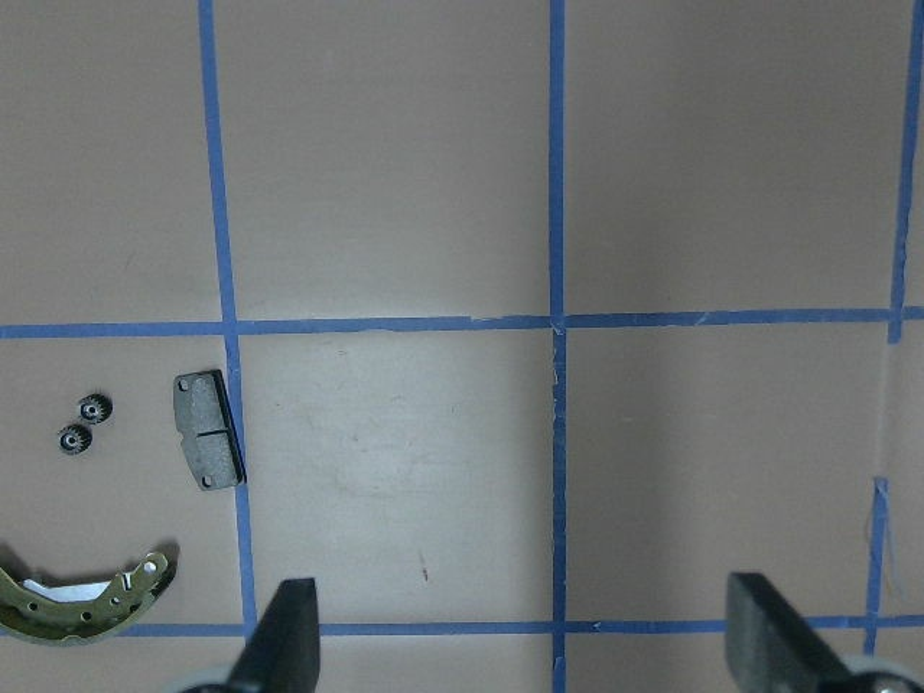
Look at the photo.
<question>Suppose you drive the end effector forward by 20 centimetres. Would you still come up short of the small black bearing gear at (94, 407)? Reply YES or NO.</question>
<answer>YES</answer>
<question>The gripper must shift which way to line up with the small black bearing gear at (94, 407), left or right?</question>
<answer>Pretty sure it's left.</answer>
